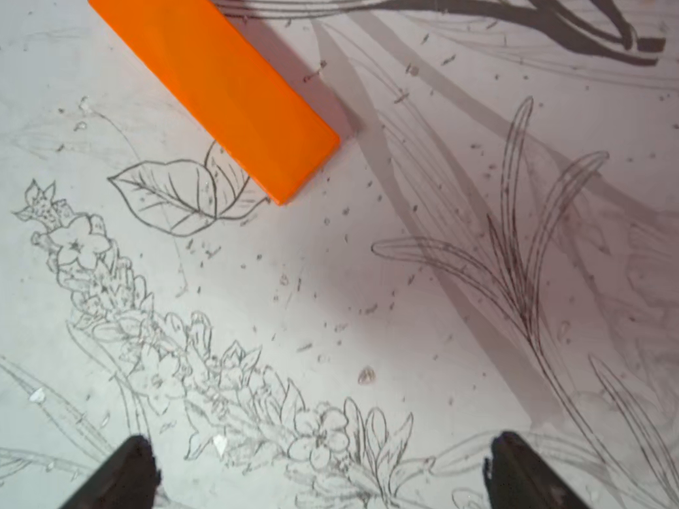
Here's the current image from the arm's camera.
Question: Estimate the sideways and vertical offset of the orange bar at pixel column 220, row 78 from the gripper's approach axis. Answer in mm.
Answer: Left 34 millimetres; up 60 millimetres

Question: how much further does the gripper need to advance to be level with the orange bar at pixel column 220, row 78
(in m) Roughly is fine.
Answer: Roughly 0.08 metres

